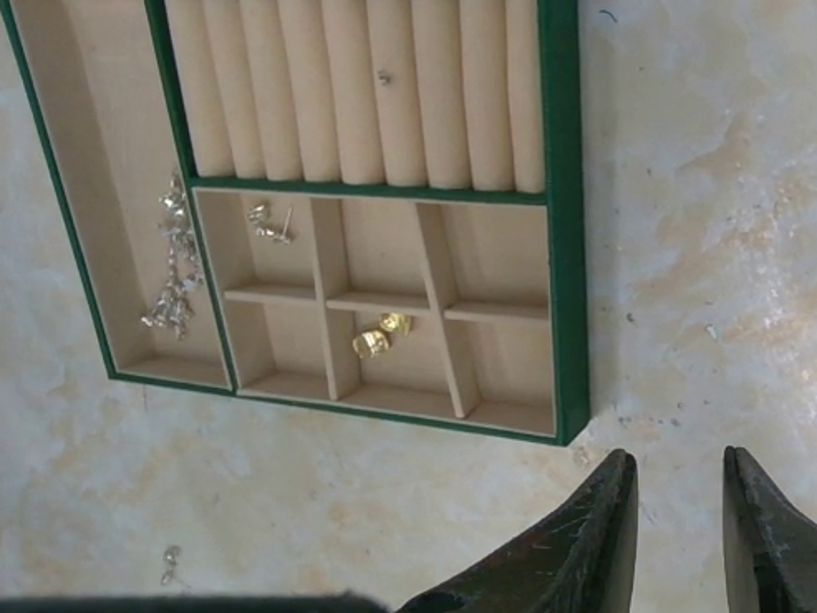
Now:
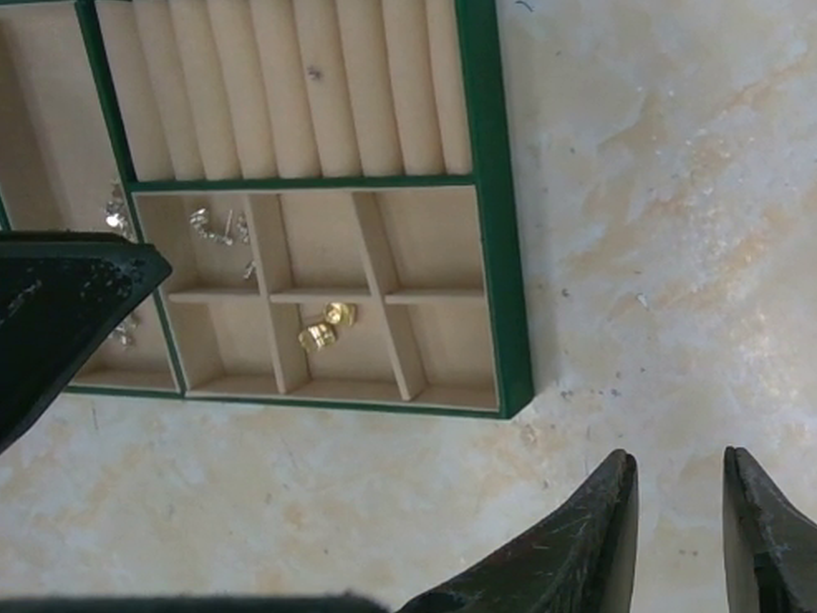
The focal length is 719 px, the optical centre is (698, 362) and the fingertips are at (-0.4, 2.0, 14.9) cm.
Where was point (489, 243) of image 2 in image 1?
[556, 263]
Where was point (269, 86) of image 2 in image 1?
[336, 88]
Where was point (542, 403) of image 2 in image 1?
[598, 427]
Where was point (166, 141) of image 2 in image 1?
[229, 137]
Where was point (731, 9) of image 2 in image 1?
out of view
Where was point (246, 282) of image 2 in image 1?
[302, 283]
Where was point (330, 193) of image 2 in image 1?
[393, 201]
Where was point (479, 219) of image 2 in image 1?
[548, 240]
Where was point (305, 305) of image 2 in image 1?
[361, 313]
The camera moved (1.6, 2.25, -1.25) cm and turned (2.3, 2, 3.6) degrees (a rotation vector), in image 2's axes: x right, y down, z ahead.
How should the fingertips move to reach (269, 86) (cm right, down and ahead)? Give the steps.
Match in image 1: (336, 88)
Lens distortion: small
Corrected for the turn = (336, 88) rotated by (-2.3, -2, -3.6) degrees = (293, 140)
Parallax in y = 140 − 86 = 54 px
Pixels from centre = 140 − 362 = -222 px
Depth = (focal length × move down − pixels from centre × move ahead) / parallax = (719 × 2.25 − (-222) × (-1.25)) / 54 = (1617.75 − 277.5) / 54 = 1340.25 / 54 = 24.8 cm
Right of the camera ≈ -15.0 cm
Down from the camera ≈ -9.6 cm
Offset = (right, down, depth) − fingertips = (-15.0, -9.6, 24.8) − (-0.4, 2.0, 14.9) = (-14.6, -11.6, 9.9) cm
Between the fingers? no
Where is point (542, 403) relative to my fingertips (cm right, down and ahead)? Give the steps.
Match in image 1: (598, 427)
Lens distortion: small
Corrected for the turn = (598, 427) rotated by (-2.3, -2, -3.6) degrees = (577, 464)
Parallax in y = 464 − 403 = 61 px
Pixels from centre = 464 − 362 = 102 px
Depth = (focal length × move down − pixels from centre × move ahead) / parallax = (719 × 2.25 − 102 × (-1.25)) / 61 = (1617.75 − (-127.5)) / 61 = 1745.25 / 61 = 28.6 cm
Right of the camera = (x − centre x) × depth / focal length = (542 − 698) × 28.6 / 719 = -6.2 cm
Down from the camera = (y − centre y) × depth / focal length = (403 − 362) × 28.6 / 719 = 1.6 cm
Offset = (right, down, depth) − fingertips = (-6.2, 1.6, 28.6) − (-0.4, 2.0, 14.9) = (-5.8, -0.4, 13.7) cm
Between the fingers? no
